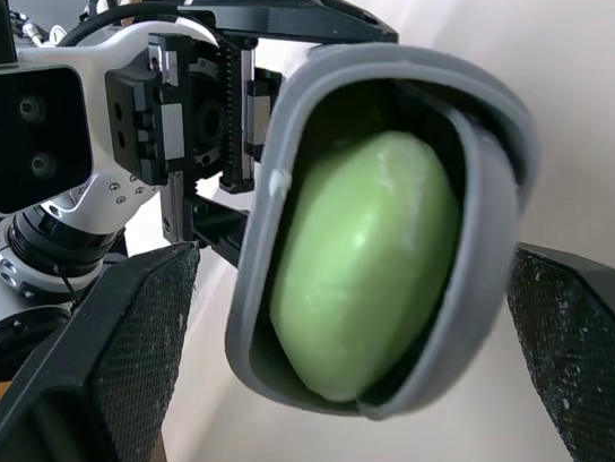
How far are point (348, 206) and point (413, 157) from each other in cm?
1.1

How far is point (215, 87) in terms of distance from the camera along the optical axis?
0.155 metres

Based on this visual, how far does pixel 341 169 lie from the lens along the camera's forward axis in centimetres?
6.6

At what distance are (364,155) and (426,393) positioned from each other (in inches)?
1.45

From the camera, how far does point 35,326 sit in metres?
0.281

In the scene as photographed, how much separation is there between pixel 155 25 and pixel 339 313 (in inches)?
6.22

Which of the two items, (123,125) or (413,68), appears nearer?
(413,68)

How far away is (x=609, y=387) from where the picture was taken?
0.208ft

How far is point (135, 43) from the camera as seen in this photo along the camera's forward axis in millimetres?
165

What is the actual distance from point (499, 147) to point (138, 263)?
0.062m

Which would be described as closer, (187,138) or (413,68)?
(413,68)

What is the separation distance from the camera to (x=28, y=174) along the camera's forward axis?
138 mm

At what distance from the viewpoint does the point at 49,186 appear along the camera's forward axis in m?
0.144

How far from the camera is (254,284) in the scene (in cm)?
7.3

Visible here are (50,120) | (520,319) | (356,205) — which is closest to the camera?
(356,205)

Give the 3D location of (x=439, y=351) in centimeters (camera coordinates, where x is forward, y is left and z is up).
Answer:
(6.5, -1.9, -1.8)

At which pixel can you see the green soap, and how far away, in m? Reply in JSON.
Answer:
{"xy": [364, 270], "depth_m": 0.059}

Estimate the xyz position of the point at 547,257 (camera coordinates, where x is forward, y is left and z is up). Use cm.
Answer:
(7.8, -4.3, -0.5)
